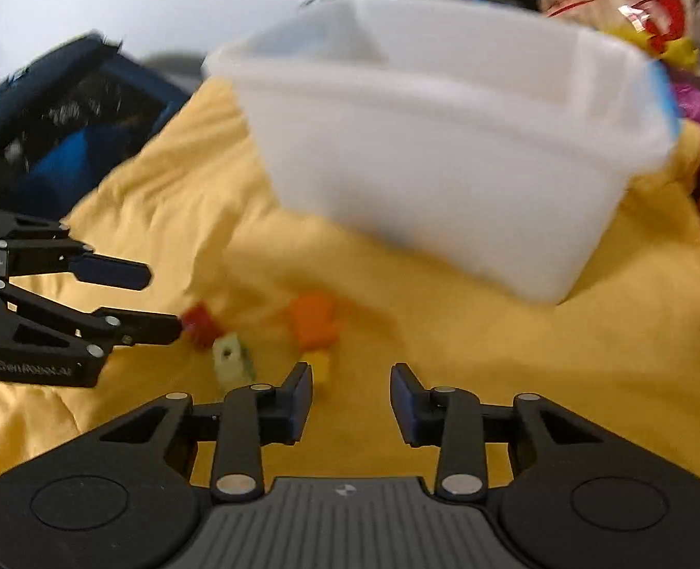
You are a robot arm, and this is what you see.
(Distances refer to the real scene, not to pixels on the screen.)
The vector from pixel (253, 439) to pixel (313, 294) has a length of 0.161 metres.
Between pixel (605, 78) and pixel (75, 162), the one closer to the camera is pixel (605, 78).
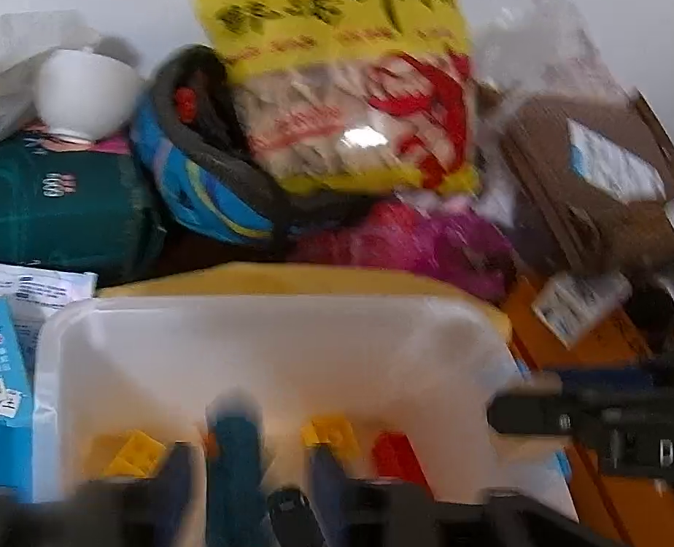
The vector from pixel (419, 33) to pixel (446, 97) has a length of 0.062 metres.
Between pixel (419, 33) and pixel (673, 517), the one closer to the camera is pixel (673, 517).
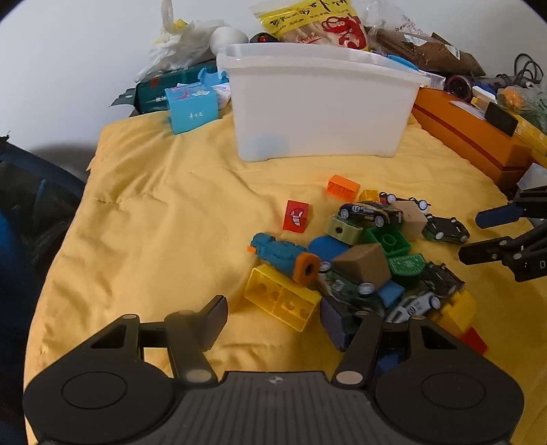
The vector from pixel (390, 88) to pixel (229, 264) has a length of 0.276 metres.
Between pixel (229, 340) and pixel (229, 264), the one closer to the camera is pixel (229, 340).
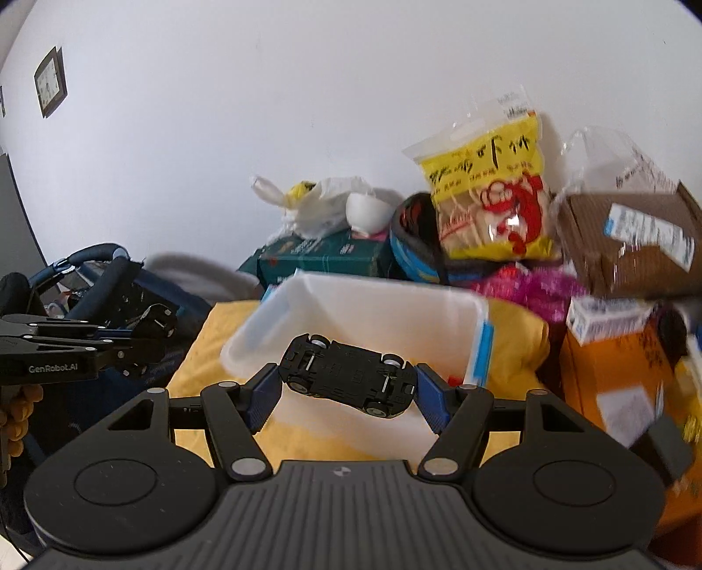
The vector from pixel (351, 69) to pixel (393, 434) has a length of 0.631 metres.
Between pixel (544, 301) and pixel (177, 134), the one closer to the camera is pixel (544, 301).
